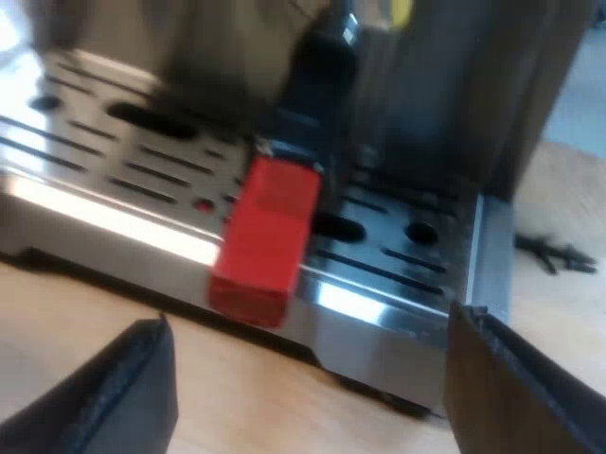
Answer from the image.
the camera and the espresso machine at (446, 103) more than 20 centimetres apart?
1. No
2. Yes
2.
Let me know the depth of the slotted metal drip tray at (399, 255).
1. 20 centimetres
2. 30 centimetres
2.
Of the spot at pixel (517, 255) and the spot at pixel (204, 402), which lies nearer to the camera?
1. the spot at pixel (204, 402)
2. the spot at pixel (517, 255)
1.
